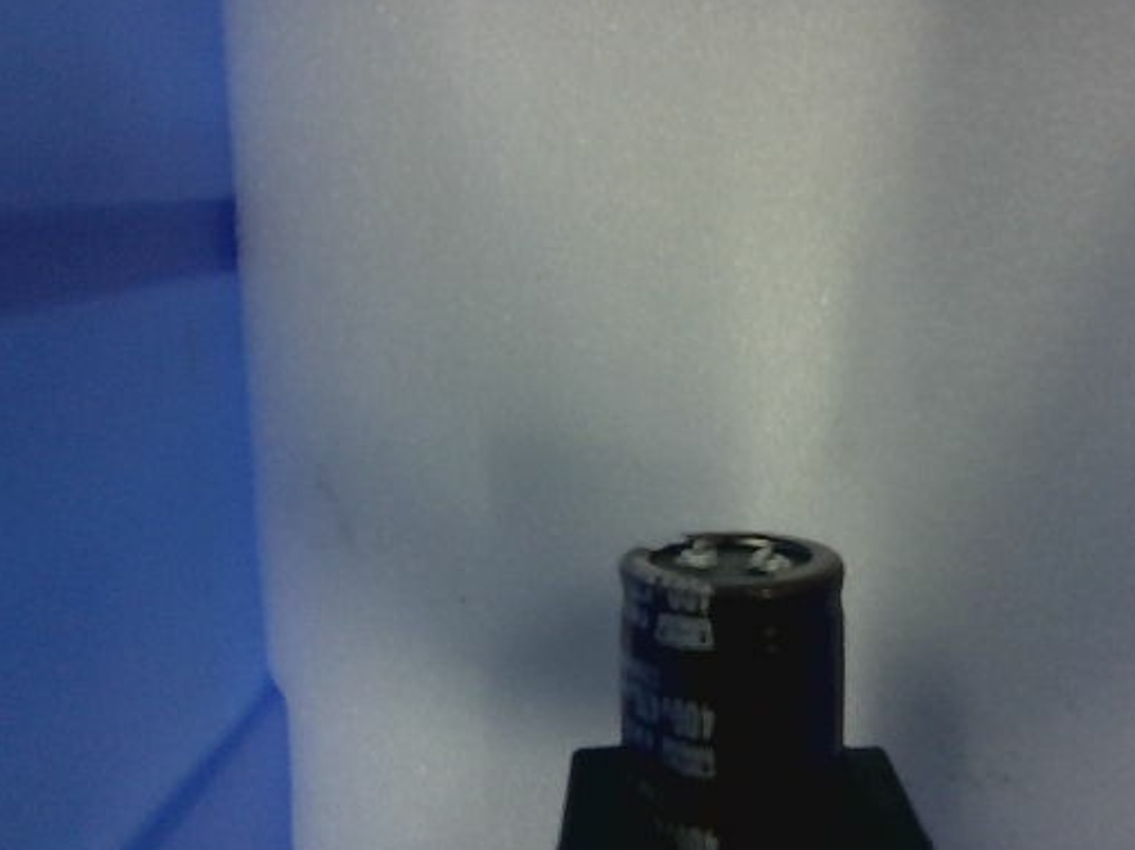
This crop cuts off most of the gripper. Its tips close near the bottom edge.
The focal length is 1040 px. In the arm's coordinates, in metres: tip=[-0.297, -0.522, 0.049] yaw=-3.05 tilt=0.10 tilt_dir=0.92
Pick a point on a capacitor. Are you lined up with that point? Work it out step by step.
Capacitor: at (731, 628)
Going straight down, the gripper lands at: (728, 811)
Gap right in the picture ≈ 0.001 m
Gap up in the picture ≈ 0.039 m
Picture right, in the arm's axes = (cos(yaw), sin(yaw)) = (cos(-3.05), sin(-3.05)) = (-0.996, -0.091)
Picture up, in the arm's axes = (-sin(yaw), cos(yaw)) = (0.091, -0.996)
Move = gap right · picture right + gap up · picture up = 0.001 · (-0.996, -0.091) + 0.039 · (0.091, -0.996) = (0.003, -0.039) m
Target = tip + move = (-0.297, -0.522) + (0.003, -0.039) = (-0.294, -0.561) m
Length of the move = √(0.003² + (-0.039)²) = 0.039 m
Lined up (within 0.02 m)? 0.039 ≥ 0.02, so no
